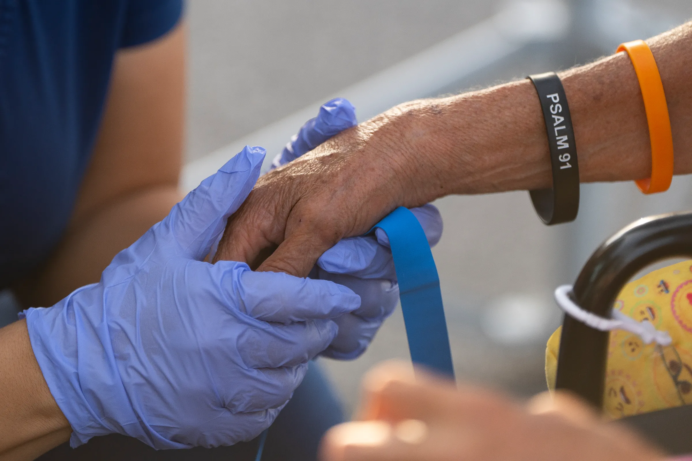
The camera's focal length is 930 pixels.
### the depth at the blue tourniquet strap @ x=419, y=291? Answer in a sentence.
The camera is 450 millimeters from the blue tourniquet strap @ x=419, y=291.

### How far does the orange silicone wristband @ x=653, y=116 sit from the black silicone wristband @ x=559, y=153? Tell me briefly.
Estimated: 50 millimeters.

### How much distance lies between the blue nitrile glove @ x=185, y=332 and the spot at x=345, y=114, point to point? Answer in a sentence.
They're about 151 millimeters apart.

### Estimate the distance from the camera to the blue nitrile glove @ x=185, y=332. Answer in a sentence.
Its depth is about 426 millimeters.

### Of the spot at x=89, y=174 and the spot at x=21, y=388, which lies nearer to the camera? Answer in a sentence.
Pretty sure it's the spot at x=21, y=388.

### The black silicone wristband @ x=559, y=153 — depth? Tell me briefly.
Somewhere near 466 millimeters.

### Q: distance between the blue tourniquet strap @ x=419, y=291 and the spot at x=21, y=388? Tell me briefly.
Around 191 millimeters, point to point.

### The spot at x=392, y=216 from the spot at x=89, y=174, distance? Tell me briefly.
239 millimeters

